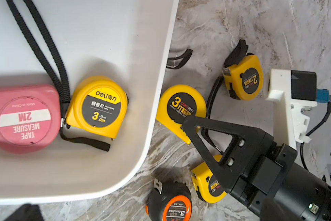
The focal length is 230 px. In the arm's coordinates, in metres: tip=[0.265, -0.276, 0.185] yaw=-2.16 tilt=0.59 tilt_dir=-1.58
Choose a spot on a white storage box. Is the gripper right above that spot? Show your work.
White storage box: pixel (55, 189)
Going straight down, the gripper lands at: (78, 117)
Error right in the picture ≈ -0.026 m
Error up in the picture ≈ -0.051 m
Picture right, in the arm's axes = (cos(yaw), sin(yaw)) = (cos(-2.16), sin(-2.16)) = (-0.556, -0.831)
Picture up, in the arm's axes = (-sin(yaw), cos(yaw)) = (0.831, -0.556)
Move = error right × picture right + error up × picture up = -0.026 × (-0.556, -0.831) + (-0.051) × (0.831, -0.556) = (-0.028, 0.050) m
Target = tip + move = (0.265, -0.276) + (-0.028, 0.050) = (0.237, -0.226) m
Distance to move = √((-0.028)² + 0.050²) = 0.057 m
Lined up (within 0.02 m)? 0.057 ≥ 0.02, so no
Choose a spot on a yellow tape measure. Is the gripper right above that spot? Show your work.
Yellow tape measure: pixel (96, 107)
Going straight down, the gripper lands at: (78, 117)
Error right in the picture ≈ 0.017 m
Error up in the picture ≈ 0.008 m
Picture right, in the arm's axes = (cos(yaw), sin(yaw)) = (cos(-2.16), sin(-2.16)) = (-0.556, -0.831)
Picture up, in the arm's axes = (-sin(yaw), cos(yaw)) = (0.831, -0.556)
Move = error right × picture right + error up × picture up = 0.017 × (-0.556, -0.831) + 0.008 × (0.831, -0.556) = (-0.003, -0.019) m
Target = tip + move = (0.265, -0.276) + (-0.003, -0.019) = (0.262, -0.295) m
Distance to move = √((-0.003)² + (-0.019)²) = 0.019 m
Lined up (within 0.02 m)? 0.019 < 0.02, so yes
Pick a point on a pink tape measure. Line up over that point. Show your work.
Pink tape measure: pixel (21, 115)
Going straight down, the gripper lands at: (78, 117)
Error right in the picture ≈ -0.048 m
Error up in the picture ≈ 0.007 m
Picture right, in the arm's axes = (cos(yaw), sin(yaw)) = (cos(-2.16), sin(-2.16)) = (-0.556, -0.831)
Picture up, in the arm's axes = (-sin(yaw), cos(yaw)) = (0.831, -0.556)
Move = error right × picture right + error up × picture up = -0.048 × (-0.556, -0.831) + 0.007 × (0.831, -0.556) = (0.033, 0.036) m
Target = tip + move = (0.265, -0.276) + (0.033, 0.036) = (0.298, -0.240) m
Distance to move = √(0.033² + 0.036²) = 0.049 m
Lined up before moving (within 0.02 m)? 0.049 ≥ 0.02, so no
